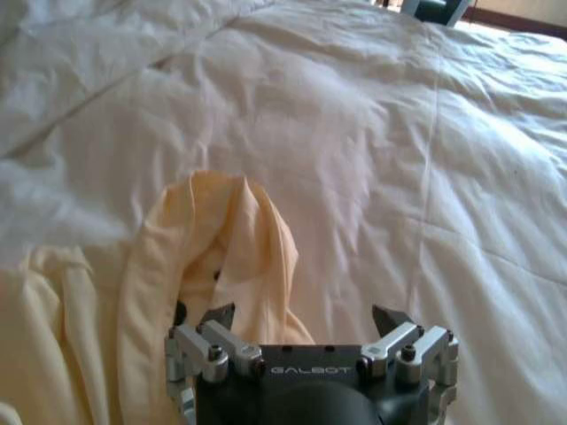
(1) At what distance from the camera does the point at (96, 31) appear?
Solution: 62.4 cm
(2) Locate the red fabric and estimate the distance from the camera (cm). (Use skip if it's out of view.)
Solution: skip
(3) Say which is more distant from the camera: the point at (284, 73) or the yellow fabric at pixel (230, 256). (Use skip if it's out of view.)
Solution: the point at (284, 73)
